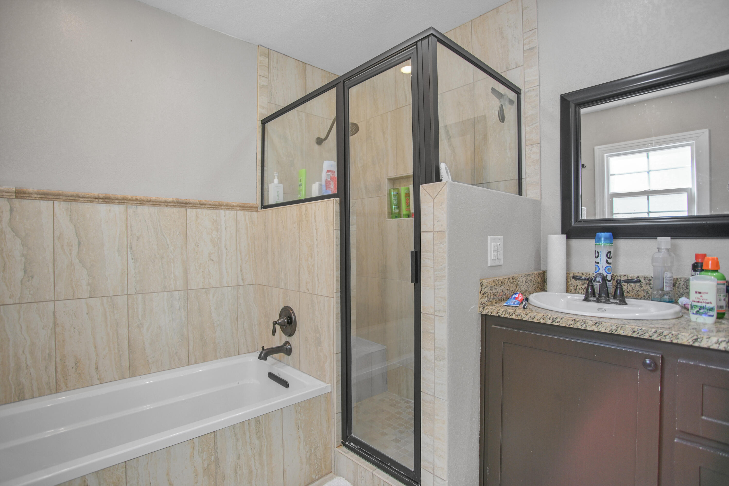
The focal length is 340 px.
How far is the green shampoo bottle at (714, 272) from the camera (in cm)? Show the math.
Edges: (704, 258), (725, 314)
Actual size ≈ 19.6 cm
Size in the image = √((725 - 704)² + (314 - 258)²) = 60 px
Distance = focal length × actual size / size in the image = 340 × 19.6 / 60 = 111.1 cm
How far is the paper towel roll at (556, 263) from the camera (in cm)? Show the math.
Edges: (556, 234), (556, 292)
Actual size ≈ 27.5 cm
Size in the image = 292 - 234 = 58 px
Distance = focal length × actual size / size in the image = 340 × 27.5 / 58 = 161.2 cm
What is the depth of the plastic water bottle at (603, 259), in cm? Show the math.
Edges: (610, 232), (610, 293)
Actual size ≈ 26.0 cm
Size in the image = 293 - 232 = 61 px
Distance = focal length × actual size / size in the image = 340 × 26.0 / 61 = 144.9 cm
